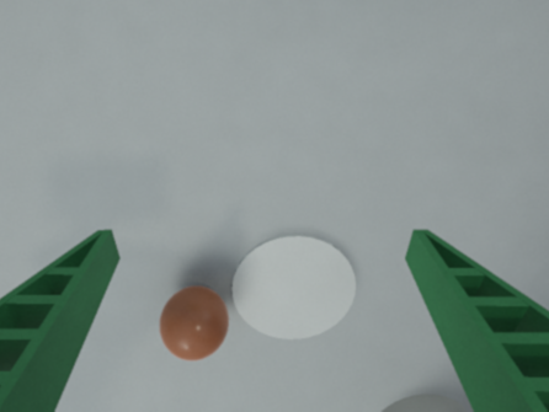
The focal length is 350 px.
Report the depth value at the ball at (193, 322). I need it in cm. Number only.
22.2
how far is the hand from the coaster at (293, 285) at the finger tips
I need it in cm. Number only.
18.0
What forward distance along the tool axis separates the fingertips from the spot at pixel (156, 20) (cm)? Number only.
14.9
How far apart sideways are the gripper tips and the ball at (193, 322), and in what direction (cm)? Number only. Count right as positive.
-4.1
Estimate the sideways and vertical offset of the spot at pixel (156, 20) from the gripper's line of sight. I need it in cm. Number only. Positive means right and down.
[-6.1, -3.7]
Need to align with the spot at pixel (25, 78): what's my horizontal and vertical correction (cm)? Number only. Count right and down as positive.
[-14.5, -0.5]
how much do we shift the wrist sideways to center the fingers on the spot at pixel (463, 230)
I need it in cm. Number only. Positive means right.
14.7
